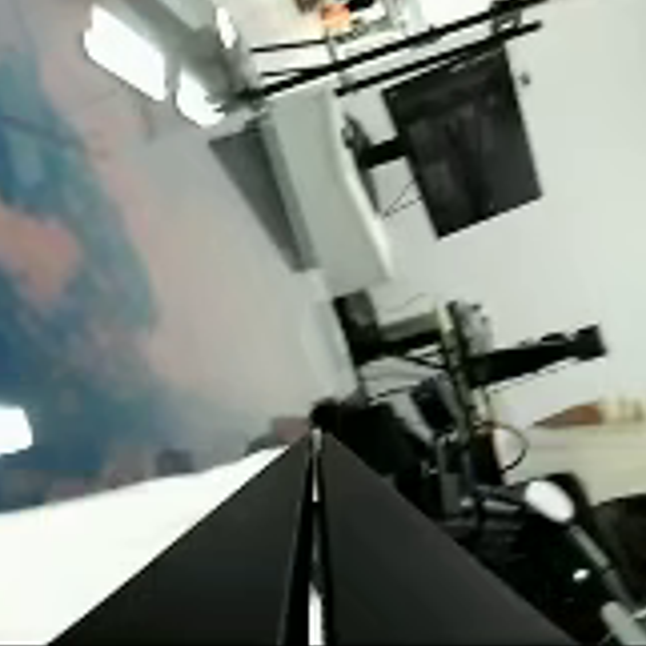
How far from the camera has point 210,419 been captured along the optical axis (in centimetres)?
73.2

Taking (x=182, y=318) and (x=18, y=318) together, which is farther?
(x=182, y=318)

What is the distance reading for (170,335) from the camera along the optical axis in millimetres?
703

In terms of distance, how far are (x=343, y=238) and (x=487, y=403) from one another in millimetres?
682

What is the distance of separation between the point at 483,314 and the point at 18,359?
10.235ft

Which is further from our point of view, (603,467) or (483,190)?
(483,190)

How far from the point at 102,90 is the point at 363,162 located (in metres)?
2.219

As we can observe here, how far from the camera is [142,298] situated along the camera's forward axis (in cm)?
67.0

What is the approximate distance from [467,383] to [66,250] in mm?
2279

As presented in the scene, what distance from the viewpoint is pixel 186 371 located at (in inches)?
28.02

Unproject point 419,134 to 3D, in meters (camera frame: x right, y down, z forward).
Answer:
(0.271, -0.533, 2.724)

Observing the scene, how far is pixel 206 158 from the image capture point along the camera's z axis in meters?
0.923

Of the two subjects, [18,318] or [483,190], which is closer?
[18,318]

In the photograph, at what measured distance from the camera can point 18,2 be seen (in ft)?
2.007

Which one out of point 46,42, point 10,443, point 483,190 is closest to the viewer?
point 10,443

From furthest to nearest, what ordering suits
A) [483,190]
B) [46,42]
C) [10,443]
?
[483,190] → [46,42] → [10,443]

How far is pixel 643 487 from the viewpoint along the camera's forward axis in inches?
80.91

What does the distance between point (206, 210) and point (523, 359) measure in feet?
6.623

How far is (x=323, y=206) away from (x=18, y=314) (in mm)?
2073

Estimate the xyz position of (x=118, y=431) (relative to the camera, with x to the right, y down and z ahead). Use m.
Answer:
(-0.123, 0.065, 0.577)

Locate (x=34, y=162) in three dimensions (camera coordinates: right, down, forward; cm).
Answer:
(-17.1, -9.5, 56.8)

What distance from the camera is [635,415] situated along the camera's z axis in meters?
2.218

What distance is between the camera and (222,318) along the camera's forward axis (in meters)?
0.828
